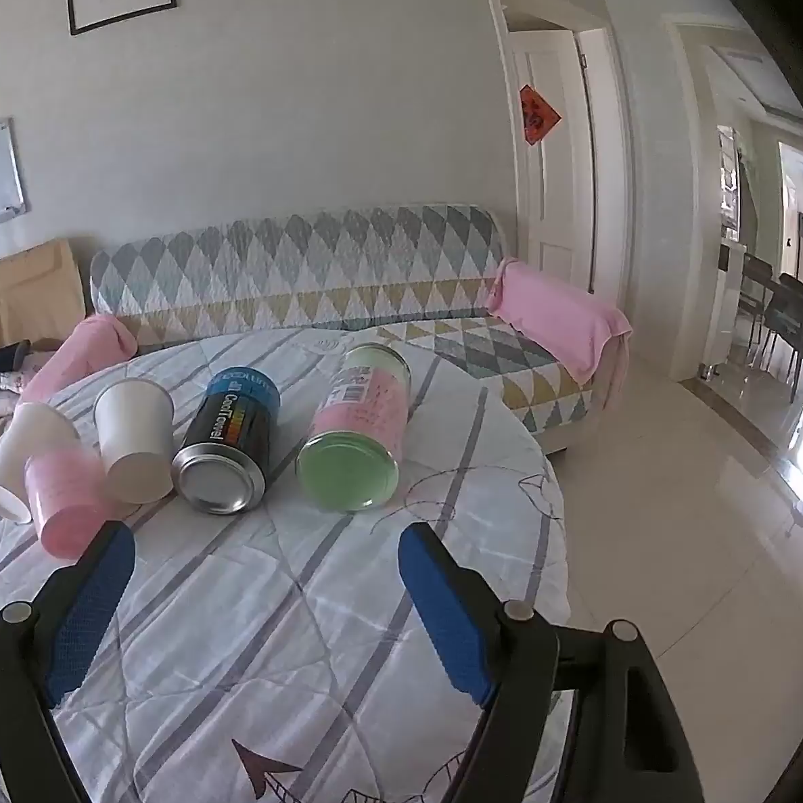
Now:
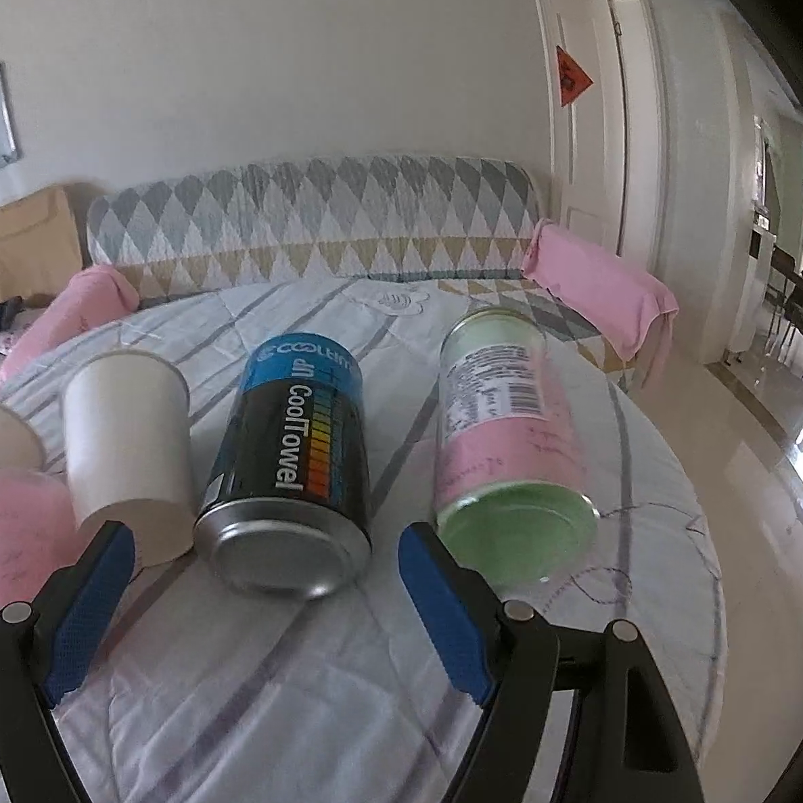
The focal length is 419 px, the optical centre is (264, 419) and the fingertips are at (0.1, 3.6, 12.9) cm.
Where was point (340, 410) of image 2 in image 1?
[252, 407]
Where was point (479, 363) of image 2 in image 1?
[339, 378]
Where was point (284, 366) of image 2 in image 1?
[225, 385]
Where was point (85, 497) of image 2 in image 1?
[110, 456]
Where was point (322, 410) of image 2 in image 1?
[241, 406]
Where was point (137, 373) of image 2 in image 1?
[143, 391]
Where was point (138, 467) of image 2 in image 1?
[141, 440]
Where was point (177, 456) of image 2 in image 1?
[164, 436]
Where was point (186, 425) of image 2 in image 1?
[171, 426]
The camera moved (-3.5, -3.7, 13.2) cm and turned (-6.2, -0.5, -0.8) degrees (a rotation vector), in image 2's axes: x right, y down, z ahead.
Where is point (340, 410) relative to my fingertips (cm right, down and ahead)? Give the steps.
In image 1: (252, 407)
Lens distortion: small
With the camera's turn undone = (252, 407) rotated by (6.2, 0.5, 0.8) degrees = (256, 361)
Disparity in x = 256 − 340 = -84 px
Pixels from centre = 256 − 264 = -8 px
Depth = (focal length × move right − pixels from centre × move ahead) / disparity = (419 × (-3.5) − (-8) × 13.2) / (-84) = (-1466.5 − (-105.6)) / (-84) = -1360.9 / (-84) = 16.2 cm
Right of the camera = (x − centre x) × depth / focal length = (340 − 264) × 16.2 / 419 = 2.9 cm
Down from the camera = (y − centre y) × depth / focal length = (410 − 419) × 16.2 / 419 = -0.3 cm
From the fingertips = (right, down, depth) − fingertips = (2.9, -0.3, 16.2) − (0.1, 3.6, 12.9) = (2.8, -3.9, 3.3) cm
Would closing now pinch that exact spot? no
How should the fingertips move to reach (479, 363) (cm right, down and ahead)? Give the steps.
In image 1: (339, 378)
Lens distortion: too large to triangulate
Depth by eye ≈ 16.3 cm
Right of the camera ≈ 9.3 cm
Down from the camera ≈ -2.4 cm
From the fingertips = (right, down, depth) − fingertips = (9.3, -2.4, 16.3) − (0.1, 3.6, 12.9) = (9.2, -6.0, 3.4) cm
Would closing now pinch that exact spot? no
